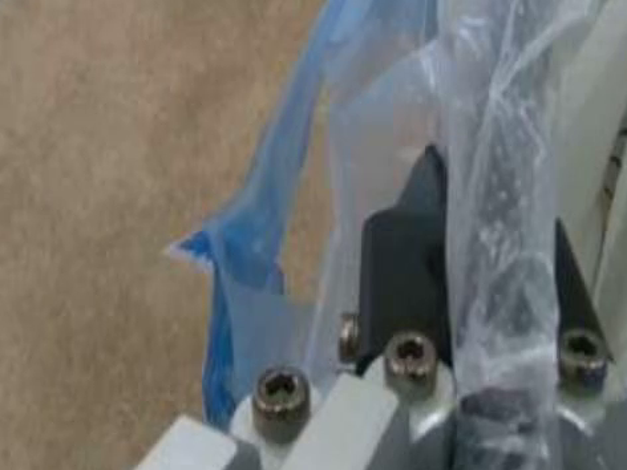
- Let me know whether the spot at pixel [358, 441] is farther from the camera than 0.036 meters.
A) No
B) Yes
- B
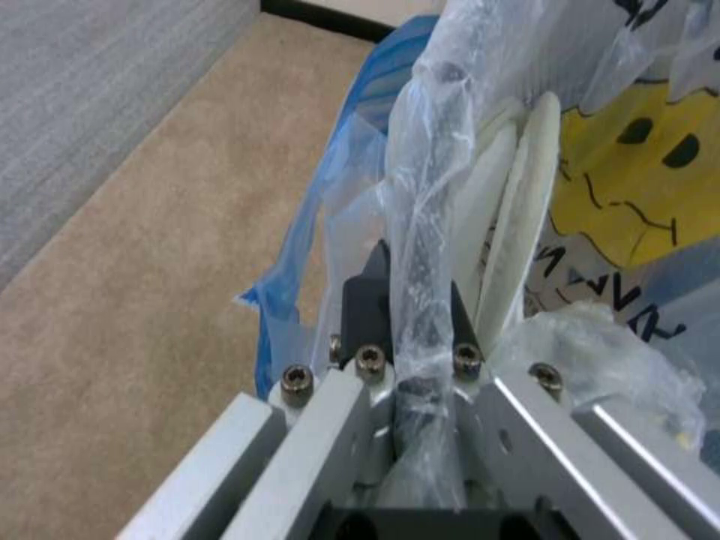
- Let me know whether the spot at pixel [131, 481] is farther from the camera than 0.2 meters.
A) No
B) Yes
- B
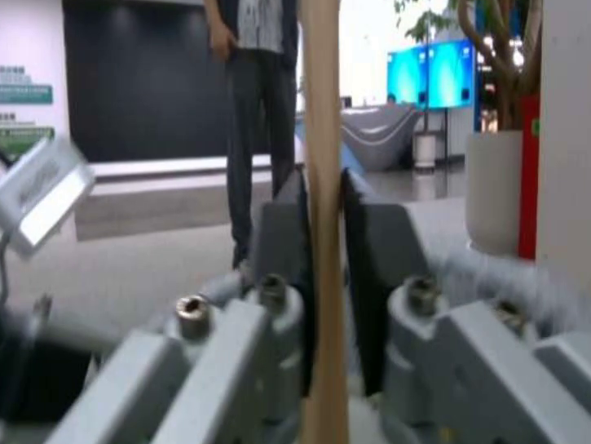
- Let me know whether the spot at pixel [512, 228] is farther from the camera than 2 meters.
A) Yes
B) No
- B
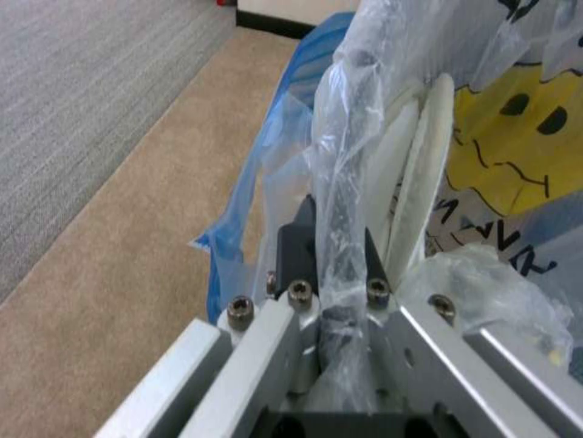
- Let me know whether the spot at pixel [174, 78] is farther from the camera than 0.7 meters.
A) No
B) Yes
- B
